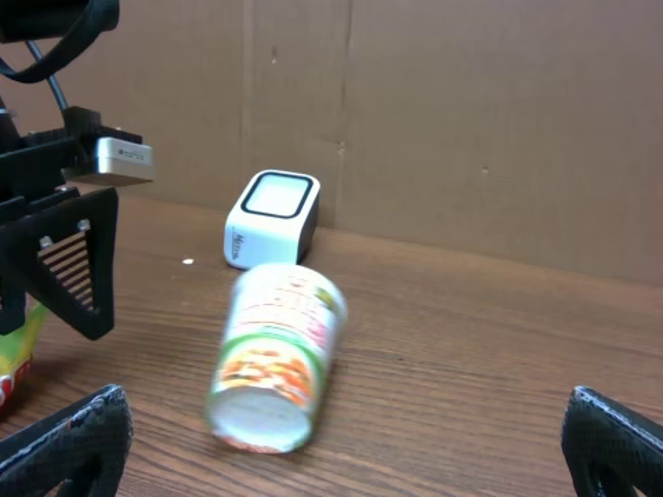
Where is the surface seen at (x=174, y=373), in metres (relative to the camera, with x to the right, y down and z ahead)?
(-0.127, 0.102, 0.367)

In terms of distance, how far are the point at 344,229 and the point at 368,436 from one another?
38.1 centimetres

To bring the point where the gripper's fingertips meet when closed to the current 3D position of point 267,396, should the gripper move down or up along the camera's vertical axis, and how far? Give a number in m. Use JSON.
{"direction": "down", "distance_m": 0.055}

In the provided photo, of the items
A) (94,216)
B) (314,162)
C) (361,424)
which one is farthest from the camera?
(314,162)

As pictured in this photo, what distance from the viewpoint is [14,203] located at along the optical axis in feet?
0.658

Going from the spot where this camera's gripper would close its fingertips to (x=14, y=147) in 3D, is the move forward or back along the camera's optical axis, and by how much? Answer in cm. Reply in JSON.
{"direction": "forward", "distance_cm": 13.0}

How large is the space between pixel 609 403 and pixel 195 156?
679 millimetres

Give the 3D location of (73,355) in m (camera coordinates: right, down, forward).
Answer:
(-0.215, 0.089, 0.379)

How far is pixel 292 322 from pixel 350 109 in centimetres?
37.7

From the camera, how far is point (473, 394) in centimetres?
36.8

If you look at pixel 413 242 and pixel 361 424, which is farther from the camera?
pixel 413 242

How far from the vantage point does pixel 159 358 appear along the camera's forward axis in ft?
1.259

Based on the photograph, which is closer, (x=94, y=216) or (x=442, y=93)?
(x=94, y=216)

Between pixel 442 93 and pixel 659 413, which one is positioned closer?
pixel 659 413

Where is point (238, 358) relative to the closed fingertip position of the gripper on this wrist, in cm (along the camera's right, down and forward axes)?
(-6.1, 3.5, 19.2)

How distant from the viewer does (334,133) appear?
61.5cm

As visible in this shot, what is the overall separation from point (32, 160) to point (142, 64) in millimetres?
510

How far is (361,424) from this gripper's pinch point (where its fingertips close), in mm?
256

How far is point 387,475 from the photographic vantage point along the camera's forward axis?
0.964 ft

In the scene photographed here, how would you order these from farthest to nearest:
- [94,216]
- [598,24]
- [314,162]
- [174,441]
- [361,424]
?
[314,162] → [598,24] → [361,424] → [174,441] → [94,216]

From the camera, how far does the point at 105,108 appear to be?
27.46 inches

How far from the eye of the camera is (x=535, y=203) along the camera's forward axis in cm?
57.9

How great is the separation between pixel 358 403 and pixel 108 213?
0.742ft

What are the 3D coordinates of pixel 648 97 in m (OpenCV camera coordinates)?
(0.364, -0.173, 0.498)

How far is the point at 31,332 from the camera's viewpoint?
0.316 meters

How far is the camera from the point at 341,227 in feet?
2.186

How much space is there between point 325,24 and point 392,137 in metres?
0.165
